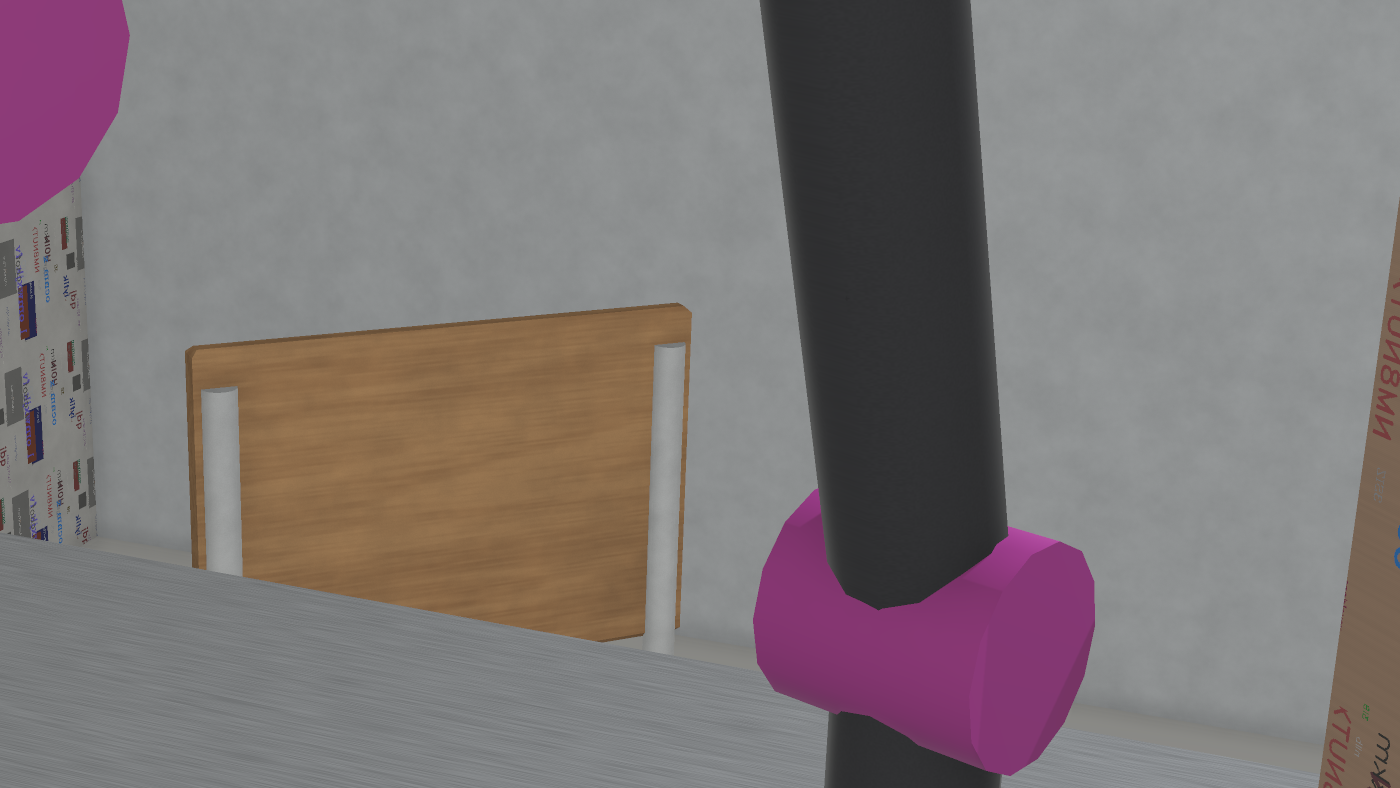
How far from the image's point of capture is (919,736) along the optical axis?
53.0cm

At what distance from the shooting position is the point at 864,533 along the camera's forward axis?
0.52 m

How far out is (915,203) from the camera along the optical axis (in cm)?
46.9

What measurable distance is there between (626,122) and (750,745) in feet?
7.53

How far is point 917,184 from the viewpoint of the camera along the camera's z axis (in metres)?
0.47

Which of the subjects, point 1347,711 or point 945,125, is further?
point 1347,711

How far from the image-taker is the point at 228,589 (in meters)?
0.93

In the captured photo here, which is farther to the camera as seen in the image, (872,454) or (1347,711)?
(1347,711)

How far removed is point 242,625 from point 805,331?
0.46m

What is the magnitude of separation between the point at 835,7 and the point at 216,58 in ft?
9.53

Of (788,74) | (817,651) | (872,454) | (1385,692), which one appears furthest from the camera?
(1385,692)

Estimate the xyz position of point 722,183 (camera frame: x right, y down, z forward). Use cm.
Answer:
(3.2, -29.9, 301.5)

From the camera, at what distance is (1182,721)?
9.883 ft

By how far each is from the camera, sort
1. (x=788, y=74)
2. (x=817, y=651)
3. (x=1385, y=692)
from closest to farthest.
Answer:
(x=788, y=74) → (x=817, y=651) → (x=1385, y=692)

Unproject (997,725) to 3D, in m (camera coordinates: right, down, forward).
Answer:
(0.073, 0.082, 0.523)

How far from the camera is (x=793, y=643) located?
54.1cm

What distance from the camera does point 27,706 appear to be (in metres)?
0.81

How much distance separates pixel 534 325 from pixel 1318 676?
5.347ft

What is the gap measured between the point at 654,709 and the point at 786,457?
227.1 cm

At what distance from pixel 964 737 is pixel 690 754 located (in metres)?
0.29

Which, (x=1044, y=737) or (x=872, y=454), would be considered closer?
(x=872, y=454)

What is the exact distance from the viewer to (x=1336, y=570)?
2886mm

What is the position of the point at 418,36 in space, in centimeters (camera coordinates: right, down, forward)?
(-41.2, -52.3, 310.3)
